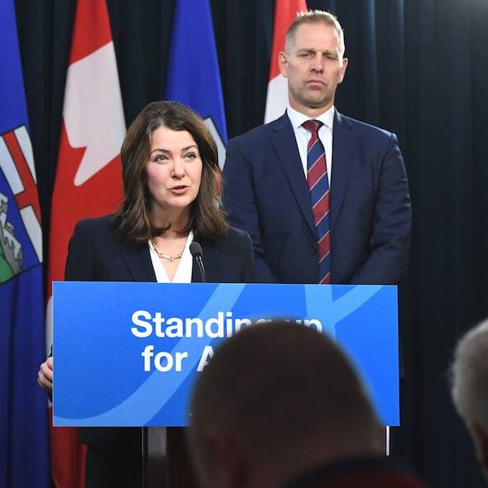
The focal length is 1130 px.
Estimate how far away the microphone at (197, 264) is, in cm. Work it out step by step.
Edge pixels: (195, 241), (199, 282)
Actual size parallel to the image plane ≈ 10.2 cm
Apparent size = √((199 - 195)² + (282 - 241)²) = 41 px
Distance = focal length · actual size / apparent size = 1130 · 10.2 / 41 = 281.1 cm
